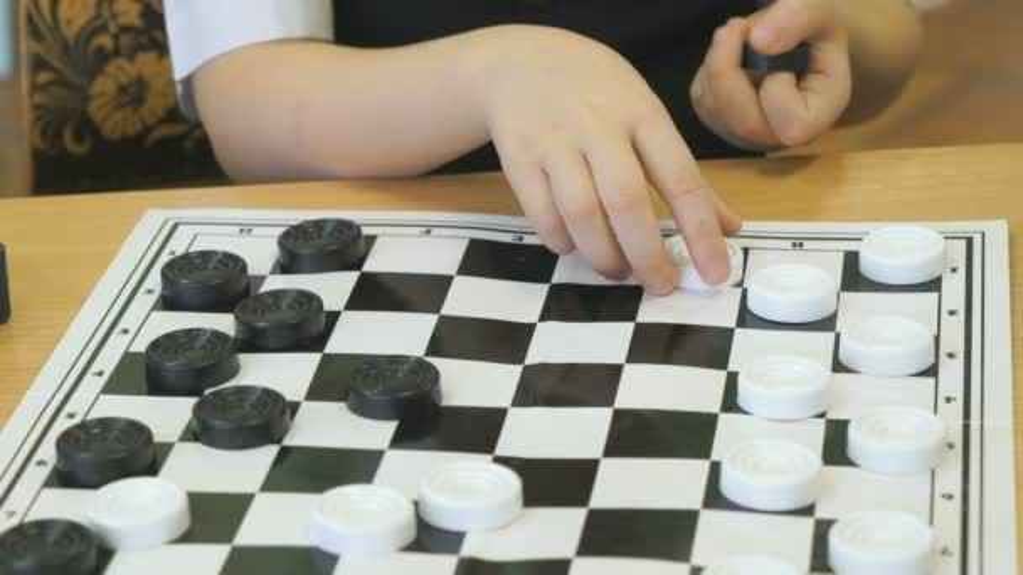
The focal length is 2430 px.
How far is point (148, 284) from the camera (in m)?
0.771
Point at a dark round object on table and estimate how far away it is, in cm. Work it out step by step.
Pixel: (105, 451)
Edges: (58, 461), (152, 443)
Apparent size = √((152 − 58)² + (461 − 443)²) = 96 px
Actual size ≈ 2.6 cm
Depth = focal length × actual size / apparent size = 2430 × 2.6 / 96 = 65.8 cm
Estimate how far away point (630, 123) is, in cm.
77.4
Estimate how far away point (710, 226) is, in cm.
76.0
